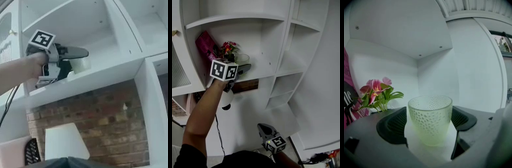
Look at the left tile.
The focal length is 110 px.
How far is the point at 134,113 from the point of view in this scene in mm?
535

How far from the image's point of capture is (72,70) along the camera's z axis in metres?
0.40

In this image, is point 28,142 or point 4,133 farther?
point 28,142

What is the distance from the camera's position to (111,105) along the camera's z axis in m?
0.57

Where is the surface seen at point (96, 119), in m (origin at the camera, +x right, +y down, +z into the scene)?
(0.073, 0.195, 0.582)

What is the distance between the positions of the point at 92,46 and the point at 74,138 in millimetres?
473

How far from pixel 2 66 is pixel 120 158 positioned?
2.193ft

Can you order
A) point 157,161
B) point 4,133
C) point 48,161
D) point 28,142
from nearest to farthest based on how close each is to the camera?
point 48,161
point 157,161
point 4,133
point 28,142

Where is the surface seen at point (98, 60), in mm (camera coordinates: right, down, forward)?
(76, -120, 568)

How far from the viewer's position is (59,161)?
85mm

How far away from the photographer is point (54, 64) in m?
0.32

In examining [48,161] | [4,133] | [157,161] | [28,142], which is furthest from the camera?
[28,142]

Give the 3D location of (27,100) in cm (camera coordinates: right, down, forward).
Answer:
(-24.4, 6.4, 42.7)

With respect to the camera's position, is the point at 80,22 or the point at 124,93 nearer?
the point at 80,22

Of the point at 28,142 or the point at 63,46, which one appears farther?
the point at 28,142

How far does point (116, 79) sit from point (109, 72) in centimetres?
12.0

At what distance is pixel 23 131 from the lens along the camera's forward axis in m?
0.57

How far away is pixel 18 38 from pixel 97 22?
385 millimetres

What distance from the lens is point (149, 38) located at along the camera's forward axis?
1.711 ft

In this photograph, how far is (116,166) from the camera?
49.4 centimetres

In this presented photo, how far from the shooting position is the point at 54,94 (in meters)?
0.45

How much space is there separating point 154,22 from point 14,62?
664 millimetres

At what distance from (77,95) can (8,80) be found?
431mm
